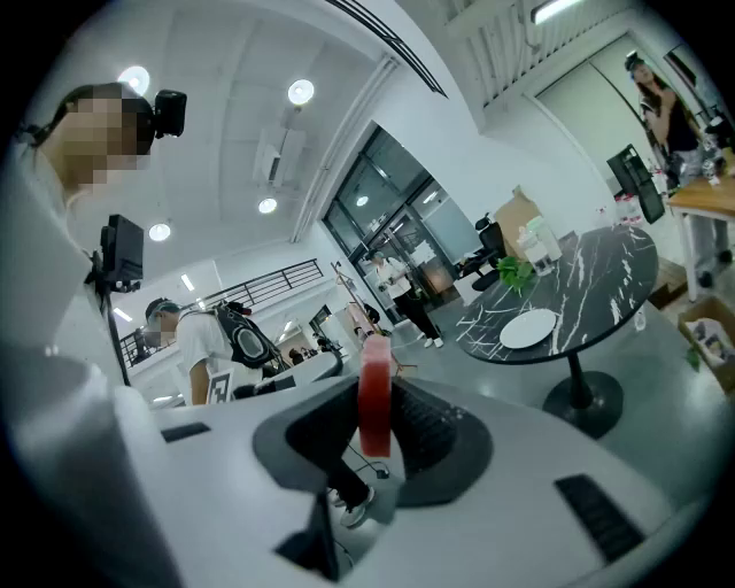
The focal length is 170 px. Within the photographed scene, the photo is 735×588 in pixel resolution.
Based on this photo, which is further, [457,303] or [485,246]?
[457,303]

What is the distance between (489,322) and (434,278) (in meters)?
3.528

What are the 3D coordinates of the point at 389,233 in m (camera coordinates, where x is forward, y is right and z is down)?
(4.204, 0.482, -1.478)

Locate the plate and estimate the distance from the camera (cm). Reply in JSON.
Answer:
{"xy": [528, 330], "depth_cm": 34.9}

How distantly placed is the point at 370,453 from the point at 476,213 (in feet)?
11.758

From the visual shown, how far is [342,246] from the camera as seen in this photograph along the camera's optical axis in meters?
5.359

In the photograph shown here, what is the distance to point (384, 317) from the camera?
5038 millimetres

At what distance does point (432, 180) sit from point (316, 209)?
3.491 metres

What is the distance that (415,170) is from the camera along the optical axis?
3274 mm

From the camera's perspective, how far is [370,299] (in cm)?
506.0

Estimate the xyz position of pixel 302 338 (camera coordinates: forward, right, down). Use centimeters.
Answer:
(563.1, -233.5, 156.6)

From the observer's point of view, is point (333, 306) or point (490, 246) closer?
point (490, 246)

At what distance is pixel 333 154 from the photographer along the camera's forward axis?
362.7cm

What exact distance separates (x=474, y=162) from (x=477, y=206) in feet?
2.547

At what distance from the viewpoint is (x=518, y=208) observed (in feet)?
6.971

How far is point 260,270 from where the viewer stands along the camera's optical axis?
4.726 m

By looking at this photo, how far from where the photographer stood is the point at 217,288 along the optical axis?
153.36 inches

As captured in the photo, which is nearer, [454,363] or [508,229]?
[454,363]
